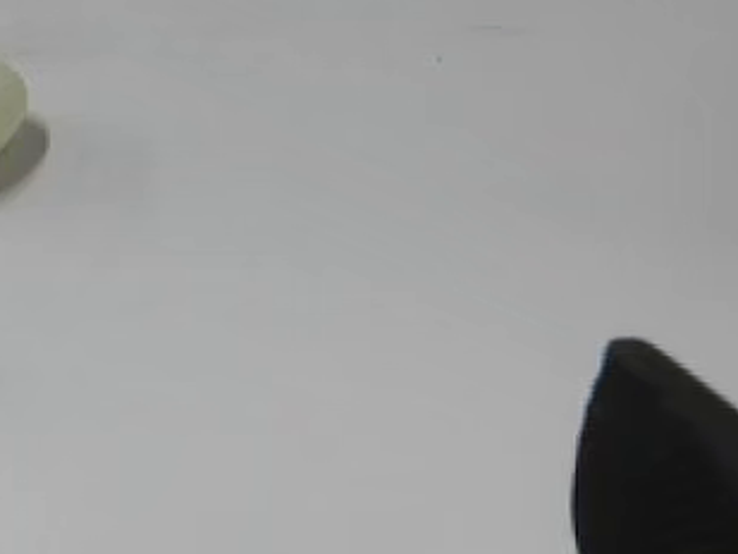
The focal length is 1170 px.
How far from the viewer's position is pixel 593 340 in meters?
0.393

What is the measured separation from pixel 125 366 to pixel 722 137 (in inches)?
9.41

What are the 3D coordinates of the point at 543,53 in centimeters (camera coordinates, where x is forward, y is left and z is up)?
(47.2, -7.0, 9.0)

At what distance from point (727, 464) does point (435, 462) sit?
0.267 meters

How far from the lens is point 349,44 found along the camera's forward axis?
0.469m

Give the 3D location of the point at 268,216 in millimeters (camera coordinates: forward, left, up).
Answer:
(413, 36, 22)

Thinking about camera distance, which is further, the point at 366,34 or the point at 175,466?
the point at 366,34

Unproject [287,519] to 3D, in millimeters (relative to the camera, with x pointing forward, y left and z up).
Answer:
(347, 24, -71)

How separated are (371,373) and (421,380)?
1.6 cm

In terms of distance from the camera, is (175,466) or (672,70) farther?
(672,70)

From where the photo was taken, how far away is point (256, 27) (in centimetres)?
47.0

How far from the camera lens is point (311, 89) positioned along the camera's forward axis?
452mm

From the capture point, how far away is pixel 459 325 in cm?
39.2

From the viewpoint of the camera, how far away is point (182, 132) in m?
0.433

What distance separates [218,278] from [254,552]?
0.319 feet

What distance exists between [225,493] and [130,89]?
0.566 feet

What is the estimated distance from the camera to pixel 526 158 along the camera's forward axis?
439mm

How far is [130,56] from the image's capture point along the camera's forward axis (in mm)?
455

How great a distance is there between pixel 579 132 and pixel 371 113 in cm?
7.8

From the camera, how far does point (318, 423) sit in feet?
1.201
